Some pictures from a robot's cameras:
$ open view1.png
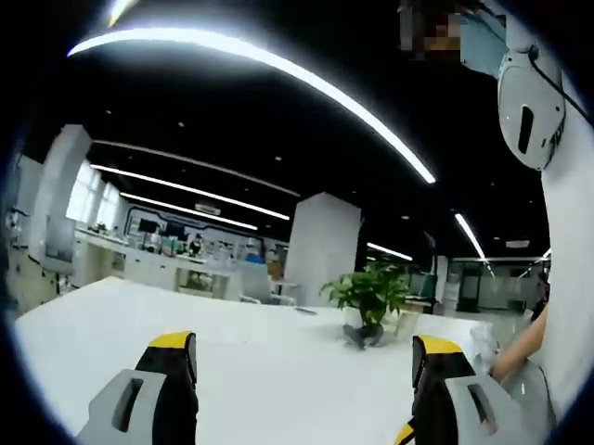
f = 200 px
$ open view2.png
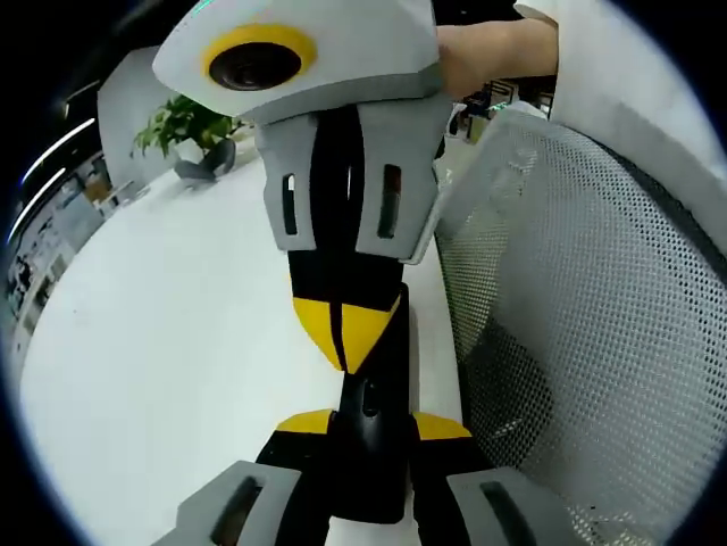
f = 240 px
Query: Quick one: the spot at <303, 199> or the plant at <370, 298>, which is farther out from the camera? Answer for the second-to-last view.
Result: the spot at <303, 199>
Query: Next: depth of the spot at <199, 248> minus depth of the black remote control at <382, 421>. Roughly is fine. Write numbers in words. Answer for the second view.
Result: fourteen centimetres
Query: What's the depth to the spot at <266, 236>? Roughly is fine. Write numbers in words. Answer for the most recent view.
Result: twenty-five centimetres
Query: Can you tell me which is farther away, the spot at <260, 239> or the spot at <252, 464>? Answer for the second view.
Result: the spot at <260, 239>
